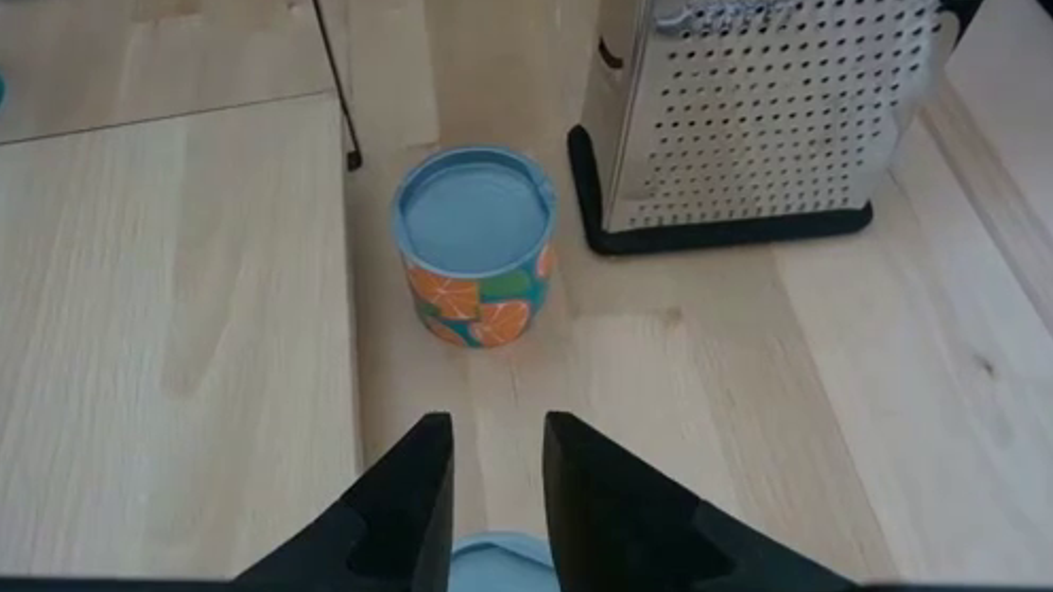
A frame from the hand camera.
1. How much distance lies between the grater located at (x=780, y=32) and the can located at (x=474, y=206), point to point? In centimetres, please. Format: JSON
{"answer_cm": 12.1}
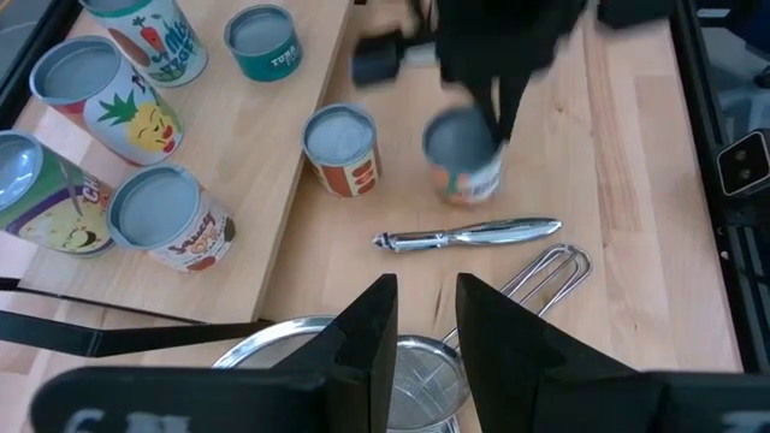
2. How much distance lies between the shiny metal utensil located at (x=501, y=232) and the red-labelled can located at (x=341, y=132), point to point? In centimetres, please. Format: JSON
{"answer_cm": 16.4}
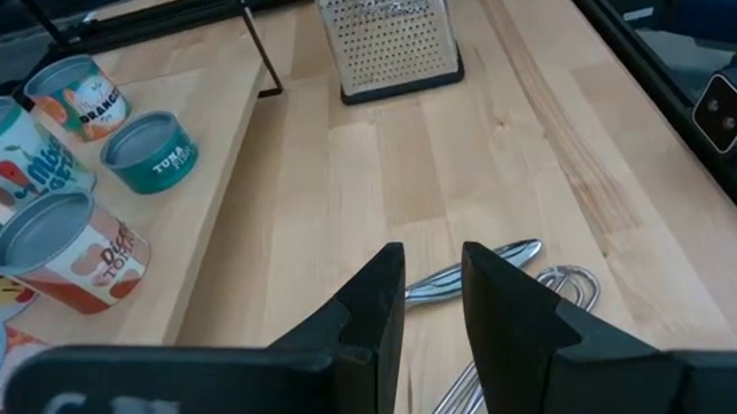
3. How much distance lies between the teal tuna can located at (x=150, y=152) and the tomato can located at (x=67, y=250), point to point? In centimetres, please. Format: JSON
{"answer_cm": 11.0}
